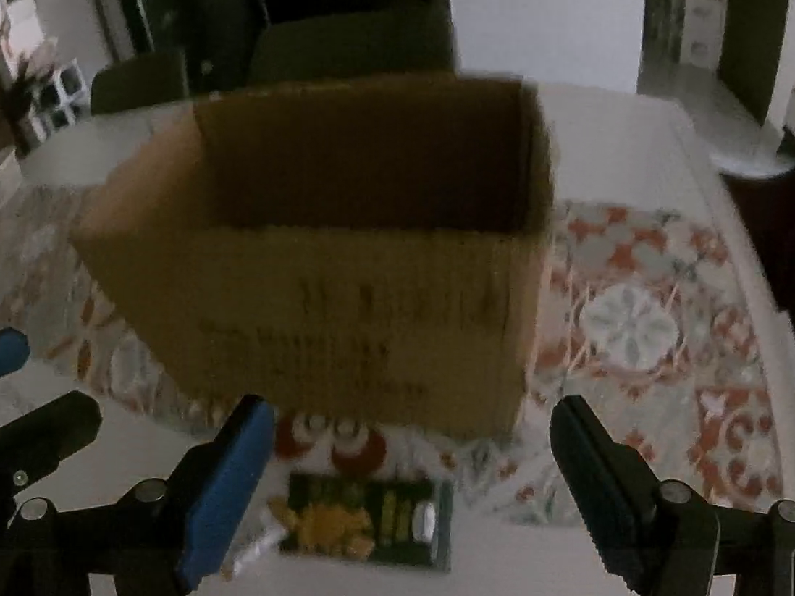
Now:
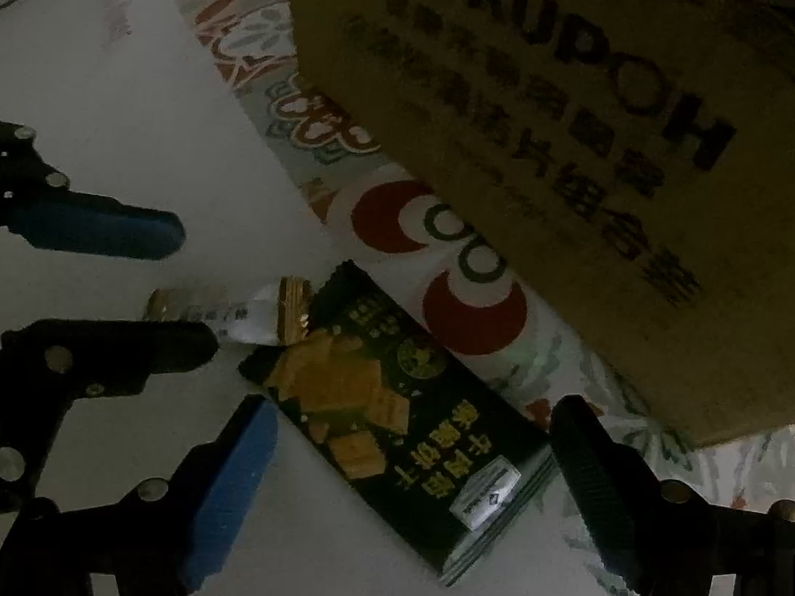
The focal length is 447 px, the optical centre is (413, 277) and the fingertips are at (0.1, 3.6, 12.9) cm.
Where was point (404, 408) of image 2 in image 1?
[363, 514]
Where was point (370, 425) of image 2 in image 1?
[355, 531]
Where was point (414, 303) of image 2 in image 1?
[331, 470]
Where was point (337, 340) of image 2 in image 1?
[314, 508]
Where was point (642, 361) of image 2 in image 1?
[442, 419]
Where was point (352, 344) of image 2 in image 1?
[321, 505]
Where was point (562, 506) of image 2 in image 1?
[465, 503]
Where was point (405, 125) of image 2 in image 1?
[264, 391]
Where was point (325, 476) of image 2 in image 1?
[355, 567]
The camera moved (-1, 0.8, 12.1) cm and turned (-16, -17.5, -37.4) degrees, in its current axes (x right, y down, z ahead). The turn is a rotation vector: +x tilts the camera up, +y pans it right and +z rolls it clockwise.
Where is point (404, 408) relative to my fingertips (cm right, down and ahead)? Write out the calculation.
Match in image 1: (363, 514)
Lens distortion: too large to triangulate
Depth by eye ≈ 11.5 cm
Right of the camera = (x - centre x) * depth / focal length = (404 - 413) * 11.5 / 447 = -0.2 cm
Down from the camera = (y - centre y) * depth / focal length = (408 - 277) * 11.5 / 447 = 3.4 cm
From the fingertips = (right, down, depth) - fingertips = (-0.2, 3.4, 11.5) - (0.1, 3.6, 12.9) = (-0.3, -0.2, -1.4) cm
Would closing now pinch that exact spot? yes
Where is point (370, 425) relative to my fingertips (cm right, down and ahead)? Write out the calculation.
Match in image 1: (355, 531)
Lens distortion: too large to triangulate
Depth by eye ≈ 11.3 cm
Right of the camera ≈ -1.1 cm
Down from the camera ≈ 3.9 cm
From the fingertips = (right, down, depth) - fingertips = (-1.1, 3.9, 11.3) - (0.1, 3.6, 12.9) = (-1.2, 0.3, -1.6) cm
Would closing now pinch that exact spot? yes
